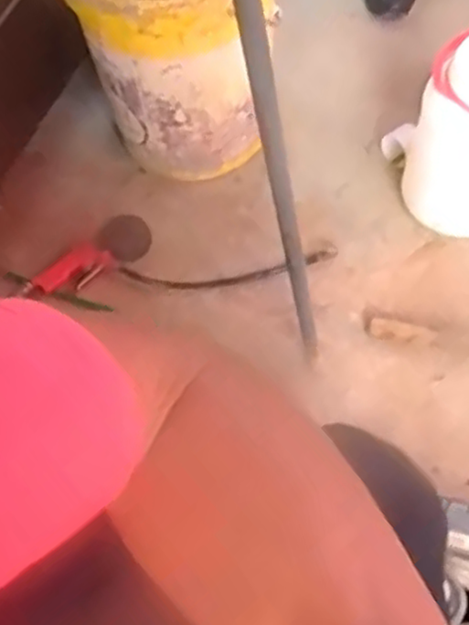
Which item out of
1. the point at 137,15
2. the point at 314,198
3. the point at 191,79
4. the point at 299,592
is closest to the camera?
the point at 299,592

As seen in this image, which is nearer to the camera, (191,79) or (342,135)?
(191,79)

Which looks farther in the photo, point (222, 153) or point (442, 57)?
point (222, 153)

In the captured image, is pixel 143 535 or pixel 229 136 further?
pixel 229 136

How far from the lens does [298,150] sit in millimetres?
1117

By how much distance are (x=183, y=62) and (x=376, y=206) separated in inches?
14.91

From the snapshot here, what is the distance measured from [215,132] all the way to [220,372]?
874 mm

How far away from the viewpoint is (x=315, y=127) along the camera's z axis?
113.6cm

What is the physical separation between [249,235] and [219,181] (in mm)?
139

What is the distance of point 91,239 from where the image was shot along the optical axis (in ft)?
3.707

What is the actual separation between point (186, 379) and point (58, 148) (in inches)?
44.85

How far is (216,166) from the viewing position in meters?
1.180

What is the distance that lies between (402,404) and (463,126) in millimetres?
390

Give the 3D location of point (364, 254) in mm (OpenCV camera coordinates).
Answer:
(205, -90, 1092)

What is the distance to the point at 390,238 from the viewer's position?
3.624 ft

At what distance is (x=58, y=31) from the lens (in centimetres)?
108.8

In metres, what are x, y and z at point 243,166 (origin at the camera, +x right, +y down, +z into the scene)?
(0.016, -0.252, 1.211)

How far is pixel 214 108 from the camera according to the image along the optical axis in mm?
1051

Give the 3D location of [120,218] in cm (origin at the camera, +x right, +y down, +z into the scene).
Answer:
(-19.1, -15.5, 115.6)

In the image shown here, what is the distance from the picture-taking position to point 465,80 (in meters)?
0.921

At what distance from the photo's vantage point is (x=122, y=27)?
92.3 centimetres

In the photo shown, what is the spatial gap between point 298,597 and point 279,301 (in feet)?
2.766

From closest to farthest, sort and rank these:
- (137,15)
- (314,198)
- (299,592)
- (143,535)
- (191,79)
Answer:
(299,592) < (143,535) < (137,15) < (191,79) < (314,198)
